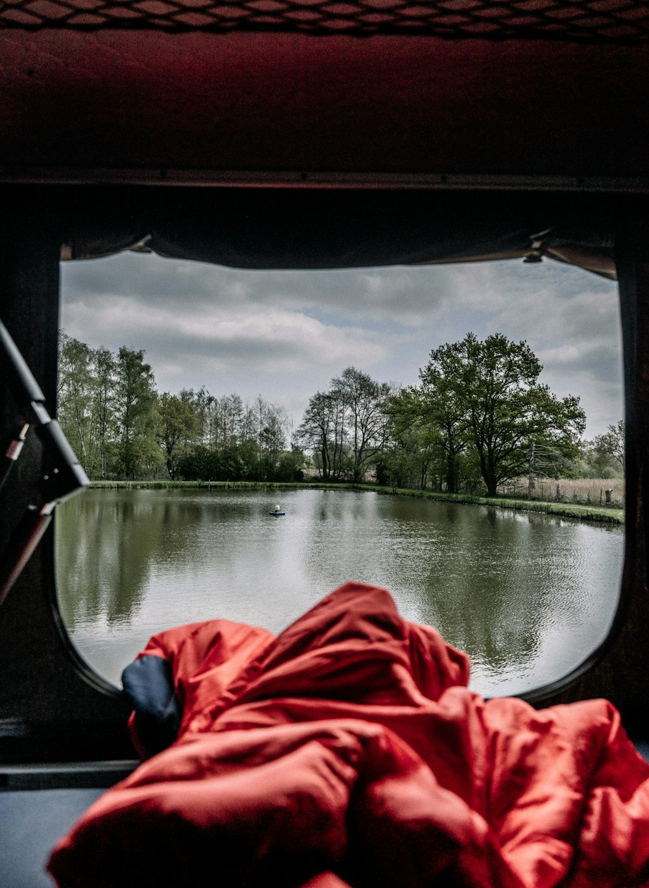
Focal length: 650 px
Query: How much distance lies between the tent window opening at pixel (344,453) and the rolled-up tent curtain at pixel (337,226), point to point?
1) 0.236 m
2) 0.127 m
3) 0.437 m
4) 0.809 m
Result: 3
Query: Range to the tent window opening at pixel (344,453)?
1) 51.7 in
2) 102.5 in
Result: 1
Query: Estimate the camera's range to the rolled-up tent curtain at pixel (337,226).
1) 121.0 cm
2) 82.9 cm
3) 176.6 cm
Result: 1
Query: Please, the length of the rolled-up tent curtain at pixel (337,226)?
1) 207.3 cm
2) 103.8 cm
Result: 2
